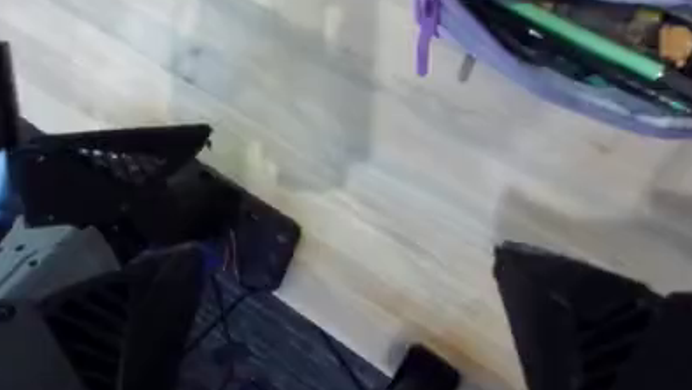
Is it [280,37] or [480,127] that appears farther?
[280,37]

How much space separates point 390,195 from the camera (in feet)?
1.638

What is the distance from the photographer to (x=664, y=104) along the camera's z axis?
35.1 cm

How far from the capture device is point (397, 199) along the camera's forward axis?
0.497m

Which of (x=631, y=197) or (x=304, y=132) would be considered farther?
(x=304, y=132)

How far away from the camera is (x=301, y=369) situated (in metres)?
1.594

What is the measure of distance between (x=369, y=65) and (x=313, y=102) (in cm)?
5.8

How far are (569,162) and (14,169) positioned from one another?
0.333 meters

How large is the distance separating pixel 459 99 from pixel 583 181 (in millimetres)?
104

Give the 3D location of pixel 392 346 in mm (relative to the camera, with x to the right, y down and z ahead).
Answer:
(37, 123, 515)

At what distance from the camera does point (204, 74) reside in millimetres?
572

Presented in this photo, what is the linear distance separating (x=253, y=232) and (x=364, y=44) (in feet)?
0.607

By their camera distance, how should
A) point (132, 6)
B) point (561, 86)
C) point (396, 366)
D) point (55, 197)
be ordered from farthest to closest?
point (132, 6)
point (396, 366)
point (561, 86)
point (55, 197)

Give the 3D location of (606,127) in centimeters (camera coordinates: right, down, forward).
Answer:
(16.9, -4.4, 41.9)

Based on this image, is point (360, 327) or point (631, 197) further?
point (360, 327)

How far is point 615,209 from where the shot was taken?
0.423 metres

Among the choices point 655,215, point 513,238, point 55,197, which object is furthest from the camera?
point 513,238

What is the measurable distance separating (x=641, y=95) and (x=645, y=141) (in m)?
0.064

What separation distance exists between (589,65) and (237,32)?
297 mm

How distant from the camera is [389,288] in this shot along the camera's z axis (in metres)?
0.510

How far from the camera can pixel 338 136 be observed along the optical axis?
1.691ft

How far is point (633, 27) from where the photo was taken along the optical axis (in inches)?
14.73

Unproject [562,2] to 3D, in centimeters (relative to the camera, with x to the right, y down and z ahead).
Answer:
(12.7, -11.3, 38.0)
